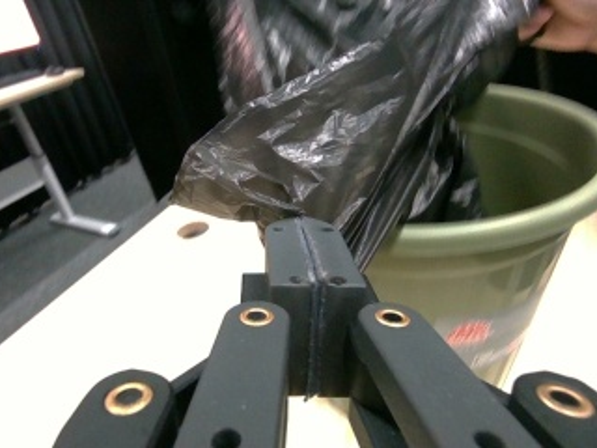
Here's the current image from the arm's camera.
how far is it point <161, 195> to point <86, 107>
Answer in m.
around 1.08 m
From where this photo was taken, how far away is point <536, 224>? Answer in m.
around 0.18 m
Please tell me the depth of point <161, 122> as seen from the camera. Answer in m.
around 1.68 m
